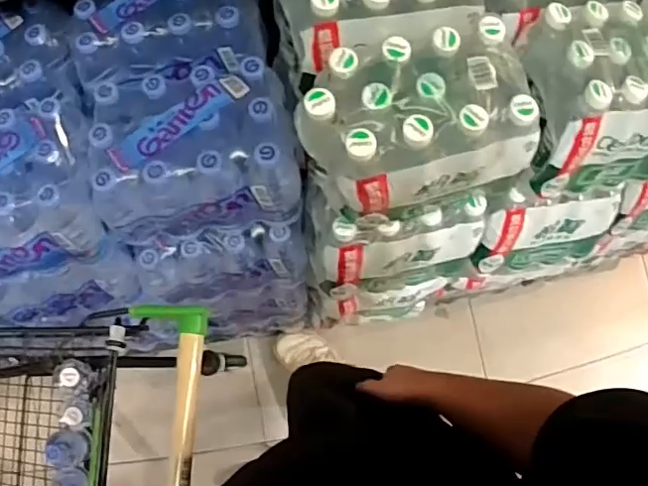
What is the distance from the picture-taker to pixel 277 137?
2.500ft

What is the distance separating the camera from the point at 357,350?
1577 millimetres

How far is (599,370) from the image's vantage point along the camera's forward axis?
5.392ft

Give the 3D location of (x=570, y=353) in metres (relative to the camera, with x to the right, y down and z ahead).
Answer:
(0.741, 0.324, 1.691)

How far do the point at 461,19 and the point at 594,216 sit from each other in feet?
1.387

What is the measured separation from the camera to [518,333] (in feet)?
5.404

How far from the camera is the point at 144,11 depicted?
0.796 meters

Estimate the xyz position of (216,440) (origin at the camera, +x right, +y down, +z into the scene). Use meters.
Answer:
(-0.268, 0.516, 1.515)

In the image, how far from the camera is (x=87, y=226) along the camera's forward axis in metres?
0.783

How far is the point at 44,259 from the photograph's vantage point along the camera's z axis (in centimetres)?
80.7

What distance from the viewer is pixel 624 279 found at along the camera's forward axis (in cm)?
167.8

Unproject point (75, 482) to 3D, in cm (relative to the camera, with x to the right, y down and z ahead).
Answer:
(-39.8, 40.2, 89.2)

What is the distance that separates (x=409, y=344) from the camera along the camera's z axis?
1600 millimetres
